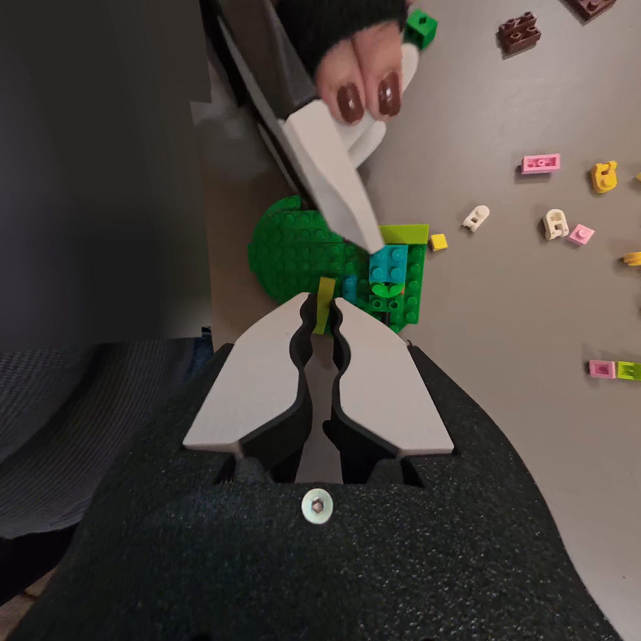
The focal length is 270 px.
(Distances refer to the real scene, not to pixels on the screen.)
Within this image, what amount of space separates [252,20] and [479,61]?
0.148 metres

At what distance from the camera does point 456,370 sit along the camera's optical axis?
0.483ft

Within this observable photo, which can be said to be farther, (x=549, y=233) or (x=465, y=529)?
(x=549, y=233)

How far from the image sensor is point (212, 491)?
2.01 inches

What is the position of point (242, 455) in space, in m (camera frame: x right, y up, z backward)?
(-0.018, -0.031, -0.062)

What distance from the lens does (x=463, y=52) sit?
157 millimetres

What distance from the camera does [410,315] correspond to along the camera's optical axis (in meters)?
0.137

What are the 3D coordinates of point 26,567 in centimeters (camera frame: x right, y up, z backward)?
(-37.7, -31.6, -34.5)

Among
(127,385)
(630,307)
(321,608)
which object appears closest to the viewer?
(321,608)

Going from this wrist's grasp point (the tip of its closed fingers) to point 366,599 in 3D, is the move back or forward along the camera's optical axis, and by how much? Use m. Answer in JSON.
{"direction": "back", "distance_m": 0.104}

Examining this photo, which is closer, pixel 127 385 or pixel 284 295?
pixel 284 295

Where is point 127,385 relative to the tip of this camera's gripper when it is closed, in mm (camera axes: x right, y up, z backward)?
(-160, -64, -79)

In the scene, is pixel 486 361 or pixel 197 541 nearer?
pixel 197 541

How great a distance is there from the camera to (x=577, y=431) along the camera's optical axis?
0.133m

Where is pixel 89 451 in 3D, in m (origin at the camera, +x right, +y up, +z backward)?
(-0.186, -0.105, -0.216)

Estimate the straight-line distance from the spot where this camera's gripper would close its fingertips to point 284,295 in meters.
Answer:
0.026

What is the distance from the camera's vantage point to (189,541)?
1.76 inches

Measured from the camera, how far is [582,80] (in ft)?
0.469

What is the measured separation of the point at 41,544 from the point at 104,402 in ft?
1.086

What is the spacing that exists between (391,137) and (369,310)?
109 millimetres

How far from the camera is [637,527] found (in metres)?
0.126

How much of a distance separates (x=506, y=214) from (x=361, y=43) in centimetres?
11.0

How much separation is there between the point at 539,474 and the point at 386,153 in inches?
7.65

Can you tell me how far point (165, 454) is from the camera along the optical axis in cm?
6.1

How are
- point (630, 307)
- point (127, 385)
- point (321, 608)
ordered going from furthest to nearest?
1. point (127, 385)
2. point (630, 307)
3. point (321, 608)

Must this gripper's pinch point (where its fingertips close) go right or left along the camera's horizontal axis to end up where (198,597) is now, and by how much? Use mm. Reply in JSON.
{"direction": "left", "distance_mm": 18}

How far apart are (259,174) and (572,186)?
17.9 centimetres
